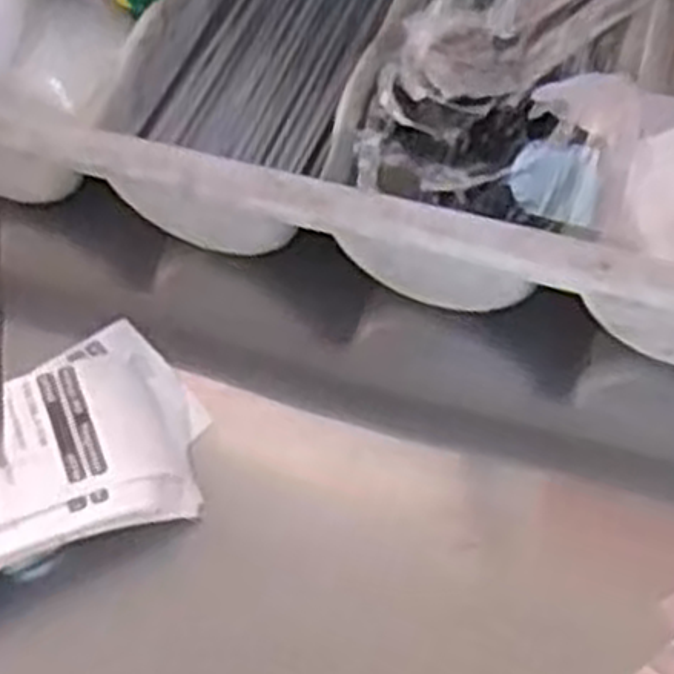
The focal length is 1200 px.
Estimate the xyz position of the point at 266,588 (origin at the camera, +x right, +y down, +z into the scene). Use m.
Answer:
(-0.030, 0.110, 0.524)

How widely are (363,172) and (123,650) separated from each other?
23.7cm

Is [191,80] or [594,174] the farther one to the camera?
[191,80]

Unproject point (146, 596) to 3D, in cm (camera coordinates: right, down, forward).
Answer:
(-8.3, 11.4, 53.5)

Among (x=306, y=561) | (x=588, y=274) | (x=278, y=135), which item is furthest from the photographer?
(x=278, y=135)

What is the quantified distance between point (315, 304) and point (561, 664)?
9.56 inches

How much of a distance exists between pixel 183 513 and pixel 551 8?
302 millimetres

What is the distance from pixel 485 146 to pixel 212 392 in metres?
0.174

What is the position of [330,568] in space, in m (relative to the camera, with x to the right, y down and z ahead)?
(-0.002, 0.101, 0.523)

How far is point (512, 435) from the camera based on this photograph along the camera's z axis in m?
0.621

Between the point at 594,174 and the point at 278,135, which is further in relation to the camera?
the point at 278,135

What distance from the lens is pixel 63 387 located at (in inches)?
22.36

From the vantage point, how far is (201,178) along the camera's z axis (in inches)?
20.66

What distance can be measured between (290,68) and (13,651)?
0.328 meters

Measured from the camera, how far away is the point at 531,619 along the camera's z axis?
49.5 cm

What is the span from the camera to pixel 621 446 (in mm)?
597

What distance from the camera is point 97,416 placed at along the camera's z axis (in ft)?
1.828

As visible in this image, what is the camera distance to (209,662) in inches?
20.26

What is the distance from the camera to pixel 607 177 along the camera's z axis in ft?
1.747

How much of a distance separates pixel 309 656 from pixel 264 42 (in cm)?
33.2

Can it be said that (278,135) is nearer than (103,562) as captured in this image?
No

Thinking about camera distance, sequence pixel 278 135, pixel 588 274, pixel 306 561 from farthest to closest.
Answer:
1. pixel 278 135
2. pixel 306 561
3. pixel 588 274

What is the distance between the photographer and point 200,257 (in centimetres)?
64.8
